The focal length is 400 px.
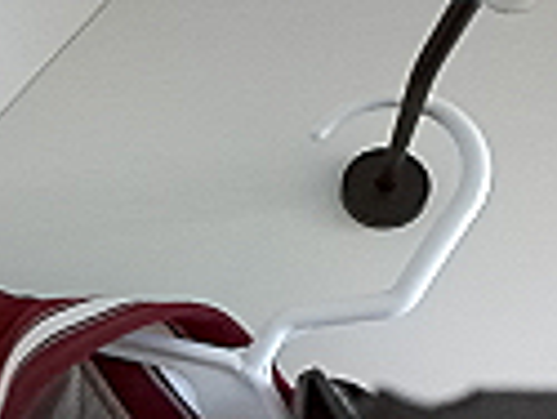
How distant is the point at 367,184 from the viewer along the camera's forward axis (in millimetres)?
254

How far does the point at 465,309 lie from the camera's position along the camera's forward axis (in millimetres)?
231

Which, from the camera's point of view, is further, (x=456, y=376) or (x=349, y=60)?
(x=349, y=60)

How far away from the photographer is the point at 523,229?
247 mm

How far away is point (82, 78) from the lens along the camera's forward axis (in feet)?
0.995

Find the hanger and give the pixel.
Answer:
(412, 278)

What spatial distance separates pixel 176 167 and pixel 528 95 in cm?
23.8

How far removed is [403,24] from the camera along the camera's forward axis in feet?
1.015

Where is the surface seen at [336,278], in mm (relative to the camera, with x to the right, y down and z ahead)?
(34, 41, 238)

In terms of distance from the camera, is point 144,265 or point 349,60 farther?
point 349,60

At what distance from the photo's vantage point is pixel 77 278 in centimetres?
24.3

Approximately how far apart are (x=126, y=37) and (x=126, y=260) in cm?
18.7

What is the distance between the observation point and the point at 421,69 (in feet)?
0.527

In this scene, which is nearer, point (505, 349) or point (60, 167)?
point (505, 349)

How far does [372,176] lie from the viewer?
0.836ft

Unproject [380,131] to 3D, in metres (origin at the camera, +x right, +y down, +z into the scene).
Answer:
(0.068, -0.052, 0.276)

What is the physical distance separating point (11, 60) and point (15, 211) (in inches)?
4.70

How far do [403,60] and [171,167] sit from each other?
182mm
